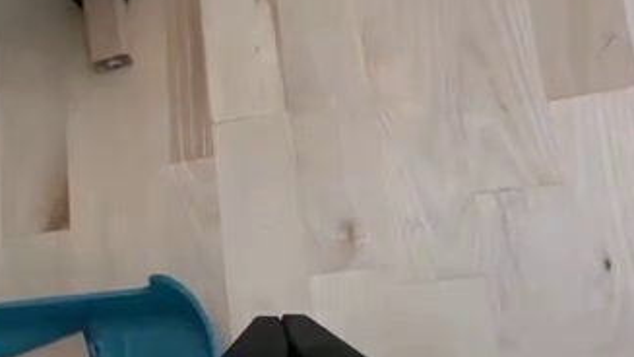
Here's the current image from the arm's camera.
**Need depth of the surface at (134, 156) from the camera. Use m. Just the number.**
0.375

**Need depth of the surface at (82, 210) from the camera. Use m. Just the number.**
0.369

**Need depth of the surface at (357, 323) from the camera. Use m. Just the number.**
0.341

